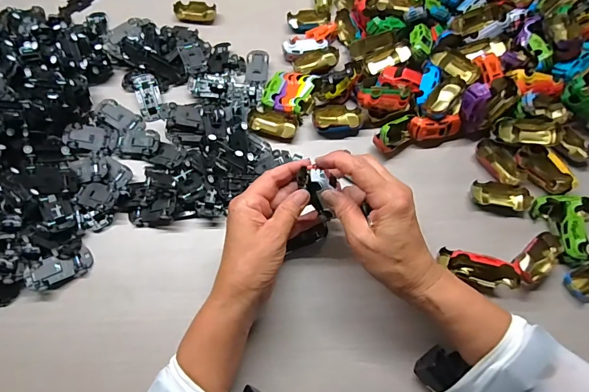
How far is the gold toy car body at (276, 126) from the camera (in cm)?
48.2
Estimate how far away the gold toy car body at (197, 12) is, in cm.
57.3
